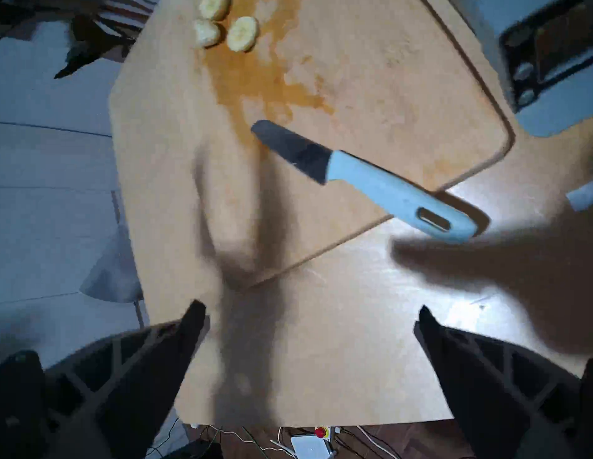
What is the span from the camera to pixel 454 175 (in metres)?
0.159

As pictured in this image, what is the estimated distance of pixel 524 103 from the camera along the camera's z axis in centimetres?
14.2

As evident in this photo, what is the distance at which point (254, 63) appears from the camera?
10.15 inches

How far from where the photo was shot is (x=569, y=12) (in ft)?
0.248

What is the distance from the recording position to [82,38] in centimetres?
93.8

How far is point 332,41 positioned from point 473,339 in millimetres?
209

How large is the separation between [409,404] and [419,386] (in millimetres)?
17

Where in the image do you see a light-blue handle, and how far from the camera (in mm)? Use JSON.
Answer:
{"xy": [391, 192], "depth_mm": 180}

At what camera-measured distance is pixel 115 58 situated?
1363 millimetres

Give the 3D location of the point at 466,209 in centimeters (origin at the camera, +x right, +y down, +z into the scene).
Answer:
(10.0, -1.2, 17.0)

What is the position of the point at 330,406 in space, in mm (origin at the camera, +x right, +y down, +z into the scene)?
(27, 147, 238)

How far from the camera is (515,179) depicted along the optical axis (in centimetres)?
15.3

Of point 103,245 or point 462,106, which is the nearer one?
point 462,106

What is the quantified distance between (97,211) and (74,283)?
60.2 centimetres

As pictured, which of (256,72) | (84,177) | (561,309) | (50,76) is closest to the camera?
(561,309)

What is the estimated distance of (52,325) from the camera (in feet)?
5.518

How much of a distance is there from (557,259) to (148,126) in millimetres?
490

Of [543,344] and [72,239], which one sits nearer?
[543,344]
